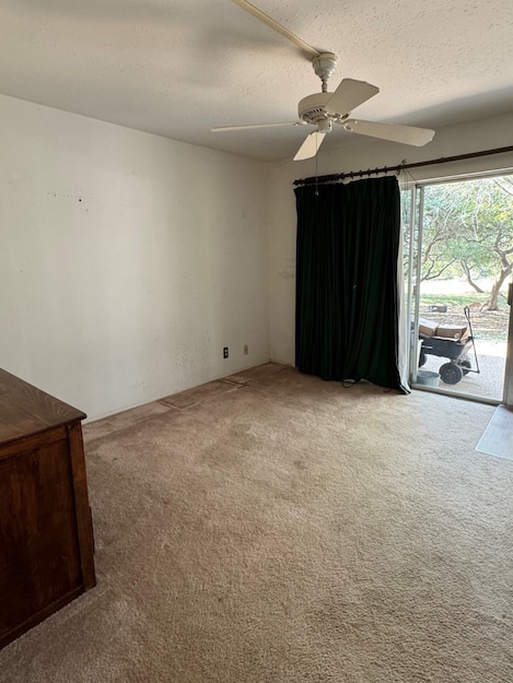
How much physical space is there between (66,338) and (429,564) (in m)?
2.84

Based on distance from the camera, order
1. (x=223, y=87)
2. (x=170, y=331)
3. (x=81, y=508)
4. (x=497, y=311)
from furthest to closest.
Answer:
(x=170, y=331)
(x=497, y=311)
(x=223, y=87)
(x=81, y=508)

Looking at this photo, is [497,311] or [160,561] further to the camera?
[497,311]

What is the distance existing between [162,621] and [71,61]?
2746 mm

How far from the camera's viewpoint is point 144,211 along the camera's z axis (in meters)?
3.34

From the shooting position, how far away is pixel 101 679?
4.44 ft

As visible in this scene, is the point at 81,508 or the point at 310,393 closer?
the point at 81,508

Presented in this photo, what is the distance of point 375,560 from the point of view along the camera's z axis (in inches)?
68.5

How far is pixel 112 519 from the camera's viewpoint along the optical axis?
82.9 inches

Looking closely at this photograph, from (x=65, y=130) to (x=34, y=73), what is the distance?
60 centimetres

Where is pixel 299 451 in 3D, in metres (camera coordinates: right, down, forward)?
(0.32, 0.77, 2.67)

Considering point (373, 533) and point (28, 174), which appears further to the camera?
point (28, 174)

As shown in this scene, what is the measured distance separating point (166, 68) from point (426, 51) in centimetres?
146

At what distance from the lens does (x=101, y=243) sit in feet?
10.2

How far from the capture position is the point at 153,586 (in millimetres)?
1693

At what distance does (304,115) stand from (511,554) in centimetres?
234

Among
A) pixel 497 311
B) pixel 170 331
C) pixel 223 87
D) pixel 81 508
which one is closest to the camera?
pixel 81 508

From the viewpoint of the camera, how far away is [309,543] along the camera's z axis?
1862 millimetres

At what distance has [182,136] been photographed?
3.32m

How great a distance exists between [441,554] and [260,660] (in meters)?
0.93

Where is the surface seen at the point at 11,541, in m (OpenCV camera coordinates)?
(-0.86, 0.70, 1.46)

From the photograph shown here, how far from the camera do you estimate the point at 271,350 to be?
484 cm

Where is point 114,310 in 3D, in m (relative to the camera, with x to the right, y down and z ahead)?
(-1.20, -0.28, 3.30)
